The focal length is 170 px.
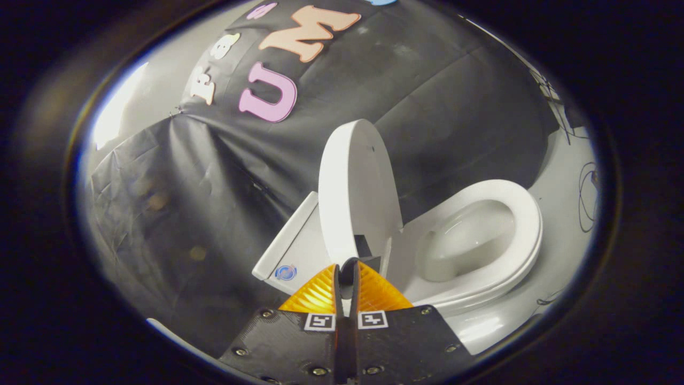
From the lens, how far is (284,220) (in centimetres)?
75.9

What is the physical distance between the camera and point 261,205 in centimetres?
74.4

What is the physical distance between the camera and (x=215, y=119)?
2.477ft

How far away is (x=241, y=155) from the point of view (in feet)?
2.541

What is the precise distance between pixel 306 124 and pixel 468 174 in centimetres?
71.5

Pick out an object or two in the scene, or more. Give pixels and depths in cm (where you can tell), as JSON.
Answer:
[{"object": "open bowl", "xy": [465, 240], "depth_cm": 40.0}, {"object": "seat", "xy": [526, 224]}, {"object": "pale floor", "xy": [566, 176]}, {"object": "tank", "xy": [291, 240], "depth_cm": 39.4}, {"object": "booth wall", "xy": [214, 176], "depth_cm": 66.7}]

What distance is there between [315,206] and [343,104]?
0.445 meters

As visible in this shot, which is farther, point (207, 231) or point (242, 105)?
point (242, 105)

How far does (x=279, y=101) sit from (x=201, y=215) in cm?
68.0

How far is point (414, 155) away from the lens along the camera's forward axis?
61.7cm

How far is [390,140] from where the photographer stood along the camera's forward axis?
24.00 inches

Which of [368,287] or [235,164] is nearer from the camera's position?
[368,287]

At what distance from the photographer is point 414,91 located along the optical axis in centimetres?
45.6

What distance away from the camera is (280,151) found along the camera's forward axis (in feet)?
2.607

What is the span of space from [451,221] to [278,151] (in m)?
0.806

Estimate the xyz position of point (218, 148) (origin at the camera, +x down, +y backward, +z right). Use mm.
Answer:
(-320, -734, -694)

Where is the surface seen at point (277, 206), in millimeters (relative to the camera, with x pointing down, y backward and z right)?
(35, -777, -320)

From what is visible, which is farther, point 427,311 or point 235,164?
point 235,164
